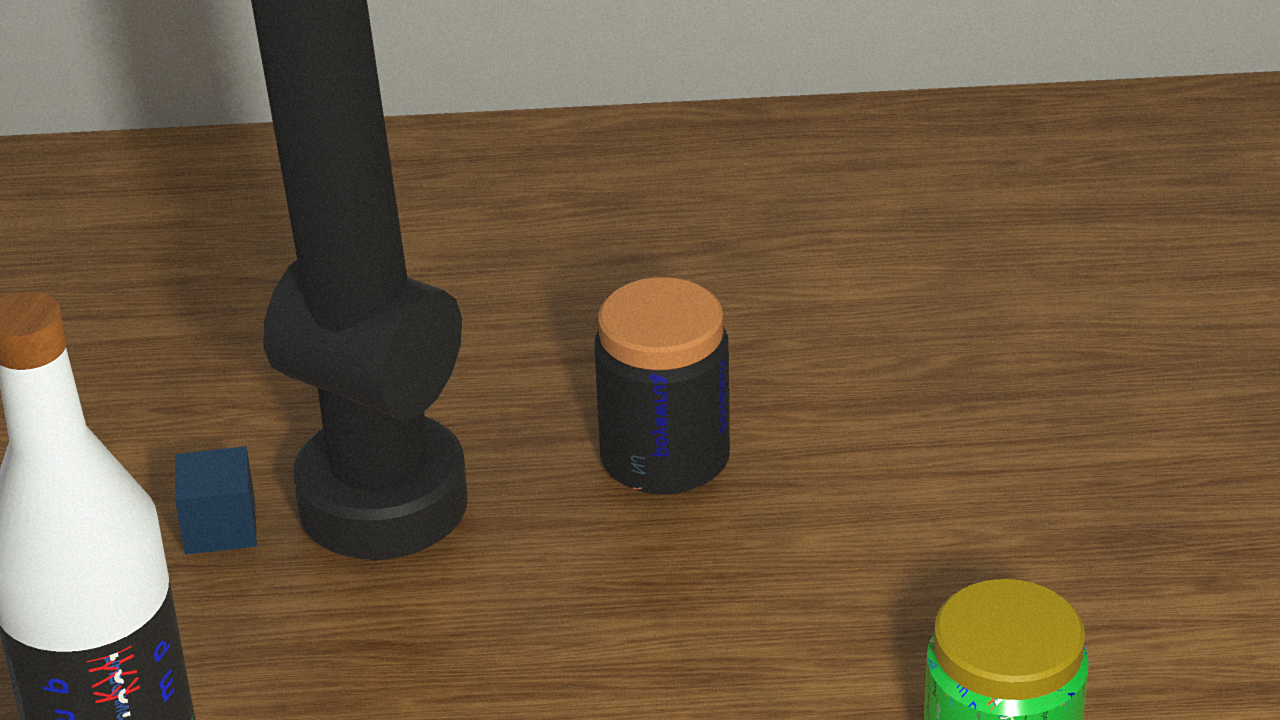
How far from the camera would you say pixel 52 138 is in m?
1.743

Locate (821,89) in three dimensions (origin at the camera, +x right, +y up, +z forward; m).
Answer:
(0.118, 0.176, 1.754)

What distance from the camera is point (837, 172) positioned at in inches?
66.27

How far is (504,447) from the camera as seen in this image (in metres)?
1.479

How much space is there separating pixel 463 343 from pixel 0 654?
33.4 cm

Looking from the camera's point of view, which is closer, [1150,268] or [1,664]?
[1,664]

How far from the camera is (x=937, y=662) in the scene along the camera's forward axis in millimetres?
1221

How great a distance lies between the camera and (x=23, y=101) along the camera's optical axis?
1.732m

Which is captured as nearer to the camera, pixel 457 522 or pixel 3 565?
pixel 3 565

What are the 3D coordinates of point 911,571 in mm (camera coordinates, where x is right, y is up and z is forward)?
(140, -109, 1390)

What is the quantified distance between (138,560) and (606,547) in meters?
0.336

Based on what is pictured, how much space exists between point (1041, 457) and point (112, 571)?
55.0 centimetres

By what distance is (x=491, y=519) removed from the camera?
1.432 metres

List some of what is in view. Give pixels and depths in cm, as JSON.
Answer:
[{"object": "cube", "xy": [215, 500], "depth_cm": 139.8}]

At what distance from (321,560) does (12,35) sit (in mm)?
484

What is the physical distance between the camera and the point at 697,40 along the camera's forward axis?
1.727 meters

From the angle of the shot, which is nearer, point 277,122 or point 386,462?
point 277,122

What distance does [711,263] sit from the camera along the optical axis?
63.40 inches
